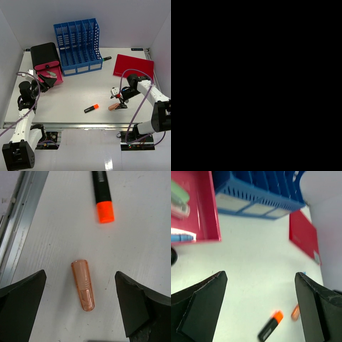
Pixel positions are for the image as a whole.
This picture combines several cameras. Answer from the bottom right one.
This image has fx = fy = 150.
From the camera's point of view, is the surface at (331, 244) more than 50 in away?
no
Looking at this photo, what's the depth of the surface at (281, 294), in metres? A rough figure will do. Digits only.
0.50
